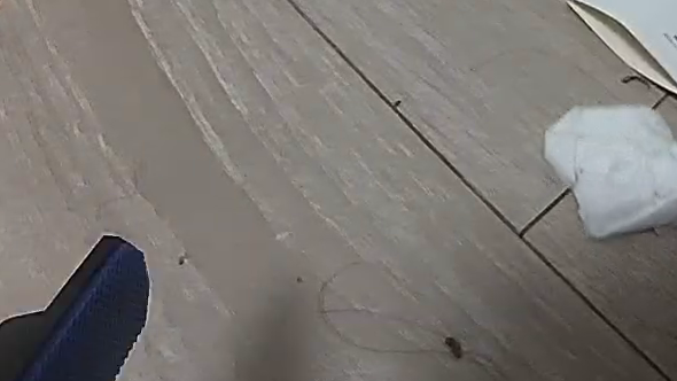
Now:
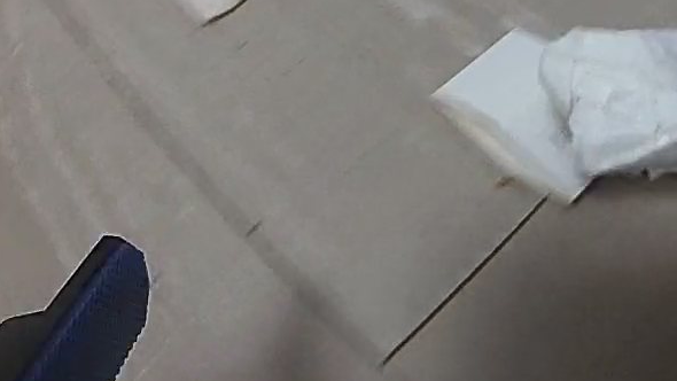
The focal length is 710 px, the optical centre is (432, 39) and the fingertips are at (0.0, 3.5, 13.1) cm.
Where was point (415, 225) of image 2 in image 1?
[550, 111]
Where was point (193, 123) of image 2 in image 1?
[336, 7]
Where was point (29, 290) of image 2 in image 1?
[163, 156]
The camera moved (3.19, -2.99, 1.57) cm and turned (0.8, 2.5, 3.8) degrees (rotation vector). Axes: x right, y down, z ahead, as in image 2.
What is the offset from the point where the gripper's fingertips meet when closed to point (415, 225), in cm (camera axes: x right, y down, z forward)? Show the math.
Match in image 1: (550, 111)
Lens distortion: small
Corrected for the turn = (550, 111) rotated by (-0.8, -2.5, -3.8) degrees = (523, 114)
Disparity in y = 114 - 225 = -111 px
Pixels from centre = 114 - 39 = 75 px
Depth = (focal length × move down - pixels from centre × move ahead) / disparity = (710 × (-2.99) - 75 × 1.57) / (-111) = (-2122.9 - 117.75) / (-111) = -2240.65 / (-111) = 20.2 cm
Right of the camera = (x - centre x) × depth / focal length = (415 - 432) × 20.2 / 710 = -0.5 cm
Down from the camera = (y - centre y) × depth / focal length = (225 - 39) × 20.2 / 710 = 5.3 cm
From the fingertips = (right, down, depth) - fingertips = (-0.5, 5.3, 20.2) - (0.0, 3.5, 13.1) = (-0.5, 1.8, 7.1) cm
Between the fingers? no
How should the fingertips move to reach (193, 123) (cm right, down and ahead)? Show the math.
Match in image 1: (336, 7)
Lens distortion: too large to triangulate
Depth by eye ≈ 20.5 cm
Right of the camera ≈ -7.2 cm
Down from the camera ≈ 2.5 cm
From the fingertips = (right, down, depth) - fingertips = (-7.2, 2.5, 20.5) - (0.0, 3.5, 13.1) = (-7.2, -1.0, 7.4) cm
Between the fingers? no
